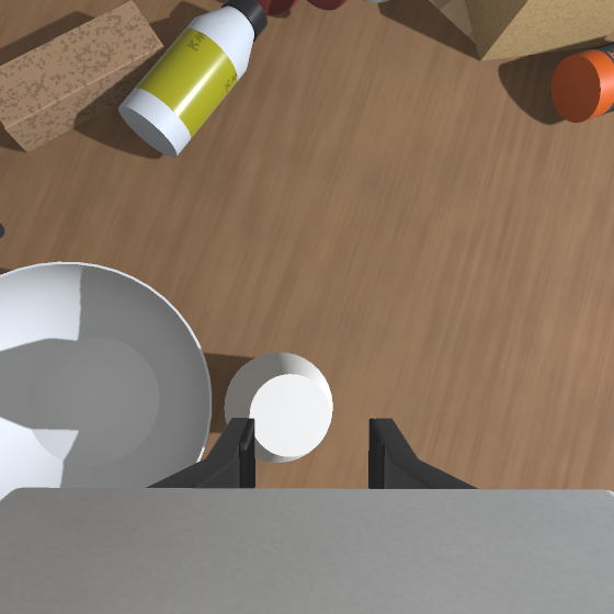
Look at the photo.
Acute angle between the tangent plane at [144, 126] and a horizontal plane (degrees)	90
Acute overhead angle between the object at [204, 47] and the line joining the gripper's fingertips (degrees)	56
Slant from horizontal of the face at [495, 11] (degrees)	90
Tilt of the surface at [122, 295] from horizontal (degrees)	60
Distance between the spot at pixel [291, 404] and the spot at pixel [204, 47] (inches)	9.7
